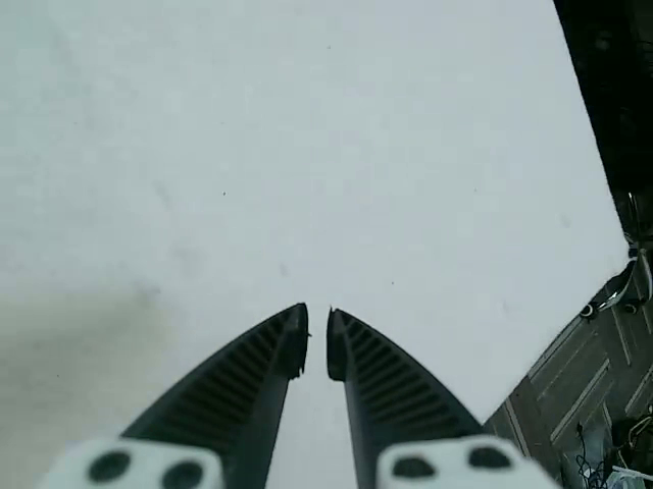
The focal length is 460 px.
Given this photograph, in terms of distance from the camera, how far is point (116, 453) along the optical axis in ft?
0.244

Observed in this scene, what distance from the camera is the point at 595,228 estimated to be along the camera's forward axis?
0.364 m

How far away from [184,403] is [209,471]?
2.3cm

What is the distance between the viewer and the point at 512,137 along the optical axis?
311 mm

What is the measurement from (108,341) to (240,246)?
5.9cm

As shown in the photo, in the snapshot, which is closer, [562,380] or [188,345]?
[188,345]

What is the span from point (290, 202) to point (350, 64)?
82 mm

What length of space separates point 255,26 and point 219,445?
7.03 inches

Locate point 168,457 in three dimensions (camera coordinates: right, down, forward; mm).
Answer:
(-27, 34, 74)

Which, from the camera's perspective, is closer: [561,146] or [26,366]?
[26,366]

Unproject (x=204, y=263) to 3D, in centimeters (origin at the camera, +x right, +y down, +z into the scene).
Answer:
(-5.1, 0.7, 17.8)

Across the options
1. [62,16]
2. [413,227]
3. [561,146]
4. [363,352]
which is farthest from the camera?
[561,146]

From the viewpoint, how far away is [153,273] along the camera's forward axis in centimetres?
16.8

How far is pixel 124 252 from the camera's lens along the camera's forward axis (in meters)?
0.162

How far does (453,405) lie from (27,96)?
0.156 metres

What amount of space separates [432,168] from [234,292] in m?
0.138

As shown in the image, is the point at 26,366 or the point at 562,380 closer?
the point at 26,366

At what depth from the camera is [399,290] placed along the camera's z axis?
23.8 centimetres

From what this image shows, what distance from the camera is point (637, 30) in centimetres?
178.8

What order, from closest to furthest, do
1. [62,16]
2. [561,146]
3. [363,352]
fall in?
[363,352], [62,16], [561,146]

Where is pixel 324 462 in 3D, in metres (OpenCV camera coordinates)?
(-0.005, 0.095, 0.201)

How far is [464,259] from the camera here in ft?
0.888

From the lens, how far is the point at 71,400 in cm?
14.9
